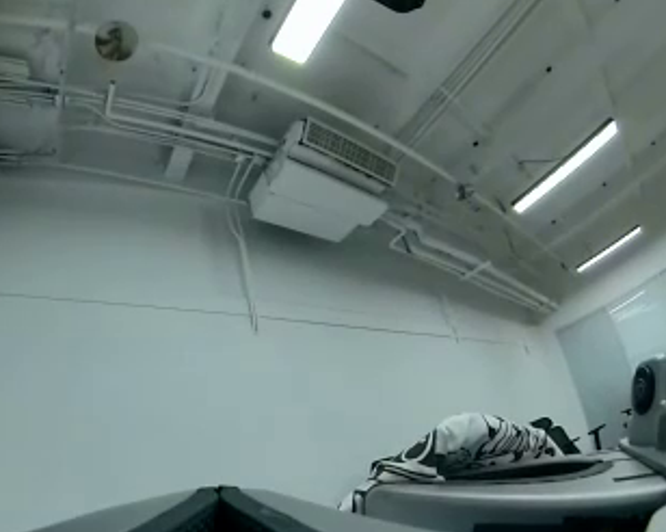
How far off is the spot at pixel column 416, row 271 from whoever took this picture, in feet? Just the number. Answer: 12.1
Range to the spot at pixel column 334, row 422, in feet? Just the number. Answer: 6.2
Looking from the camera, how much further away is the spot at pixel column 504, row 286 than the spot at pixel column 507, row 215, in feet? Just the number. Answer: 3.0
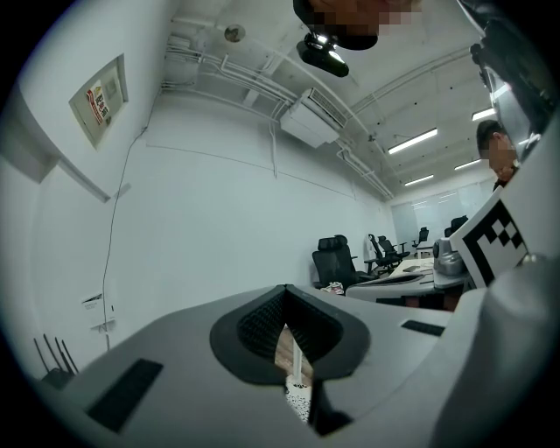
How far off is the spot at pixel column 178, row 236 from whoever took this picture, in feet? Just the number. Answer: 3.2
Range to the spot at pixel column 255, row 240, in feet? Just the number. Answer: 4.6
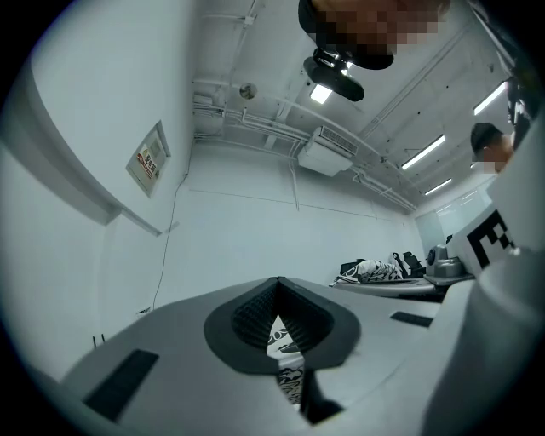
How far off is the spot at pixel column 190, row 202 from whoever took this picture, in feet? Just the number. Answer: 4.6
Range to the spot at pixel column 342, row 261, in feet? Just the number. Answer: 6.2
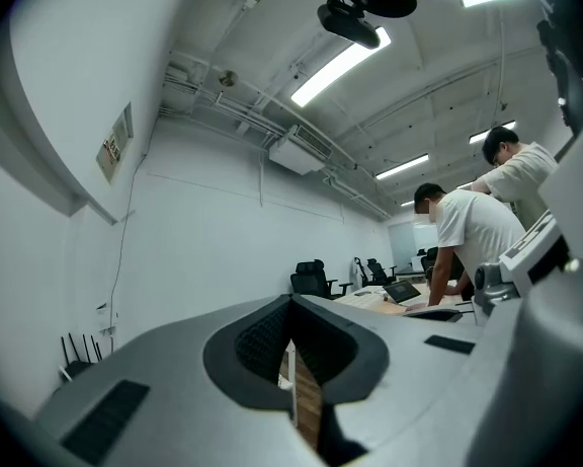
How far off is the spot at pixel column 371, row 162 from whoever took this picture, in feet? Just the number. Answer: 11.4
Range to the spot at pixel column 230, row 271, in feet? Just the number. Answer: 5.8
